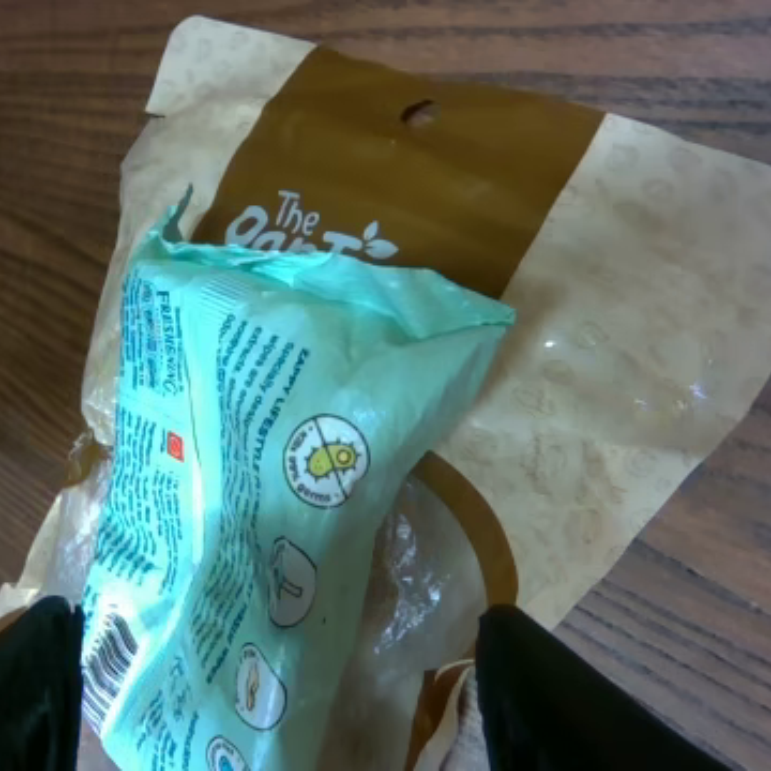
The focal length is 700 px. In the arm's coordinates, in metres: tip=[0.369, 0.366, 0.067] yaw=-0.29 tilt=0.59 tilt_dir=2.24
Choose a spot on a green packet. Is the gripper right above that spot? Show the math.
Green packet: at (307, 356)
Where the gripper would land: (331, 609)
Offset right in the image: about -0.004 m
Offset up in the image: about 0.037 m
Image right, in the arm's axes = (cos(yaw), sin(yaw)) = (cos(-0.29), sin(-0.29)) = (0.958, -0.286)
Image up, in the arm's axes = (-sin(yaw), cos(yaw)) = (0.286, 0.958)
Move = offset right * image right + offset up * image up = -0.004 * (0.958, -0.286) + 0.037 * (0.286, 0.958) = (0.007, 0.037) m
New position = tip + move = (0.369, 0.366) + (0.007, 0.037) = (0.376, 0.403) m
Distance to move = sqrt(0.007^2 + 0.037^2) = 0.038 m
Lined up (within 0.02 m)? 0.038 >= 0.02, so no
